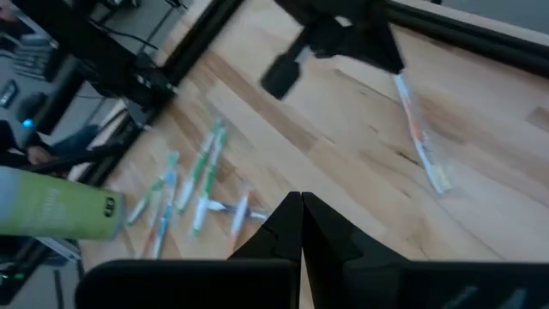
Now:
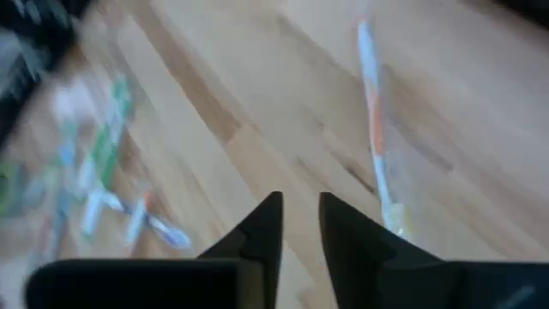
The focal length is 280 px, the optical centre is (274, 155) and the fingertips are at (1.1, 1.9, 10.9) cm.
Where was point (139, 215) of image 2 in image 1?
[242, 211]
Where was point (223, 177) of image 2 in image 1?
[307, 173]
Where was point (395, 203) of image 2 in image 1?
[433, 165]
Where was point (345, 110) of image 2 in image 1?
[391, 119]
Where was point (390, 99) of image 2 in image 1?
[420, 109]
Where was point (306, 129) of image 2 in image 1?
[365, 134]
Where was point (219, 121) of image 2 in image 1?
[300, 139]
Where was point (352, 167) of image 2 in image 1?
[401, 152]
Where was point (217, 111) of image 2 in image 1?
[298, 132]
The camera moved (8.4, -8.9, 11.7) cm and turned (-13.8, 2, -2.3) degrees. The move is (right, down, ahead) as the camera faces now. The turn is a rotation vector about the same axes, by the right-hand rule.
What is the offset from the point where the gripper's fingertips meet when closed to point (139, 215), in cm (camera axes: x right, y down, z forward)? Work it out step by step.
In image 1: (242, 211)
Lens distortion: small
Corrected for the turn = (242, 211) rotated by (13.8, -2, 2.3) degrees = (232, 141)
Disparity in x = 232 - 139 = 93 px
Pixels from centre = 232 - 274 = -42 px
Depth = (focal length * move right - pixels from centre * move ahead) / disparity = (280 * 8.4 - (-42) * 11.7) / 93 = (2352 - (-491.4)) / 93 = 2843.4 / 93 = 30.6 cm
Right of the camera = (x - centre x) * depth / focal length = (139 - 274) * 30.6 / 280 = -14.8 cm
Down from the camera = (y - centre y) * depth / focal length = (215 - 155) * 30.6 / 280 = 6.6 cm
Offset = (right, down, depth) - fingertips = (-14.8, 6.6, 30.6) - (1.1, 1.9, 10.9) = (-15.9, 4.7, 19.7) cm
Between the fingers? no
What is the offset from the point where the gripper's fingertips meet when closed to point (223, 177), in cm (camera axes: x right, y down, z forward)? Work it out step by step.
In image 1: (307, 173)
Lens distortion: small
Corrected for the turn = (307, 173) rotated by (13.8, -2, 2.3) degrees = (298, 106)
Disparity in x = 298 - 223 = 75 px
Pixels from centre = 298 - 274 = 24 px
Depth = (focal length * move right - pixels from centre * move ahead) / disparity = (280 * 8.4 - 24 * 11.7) / 75 = (2352 - 280.8) / 75 = 2071.2 / 75 = 27.6 cm
Right of the camera = (x - centre x) * depth / focal length = (223 - 274) * 27.6 / 280 = -5.0 cm
Down from the camera = (y - centre y) * depth / focal length = (177 - 155) * 27.6 / 280 = 2.2 cm
Offset = (right, down, depth) - fingertips = (-5.0, 2.2, 27.6) - (1.1, 1.9, 10.9) = (-6.1, 0.3, 16.7) cm
Between the fingers? no
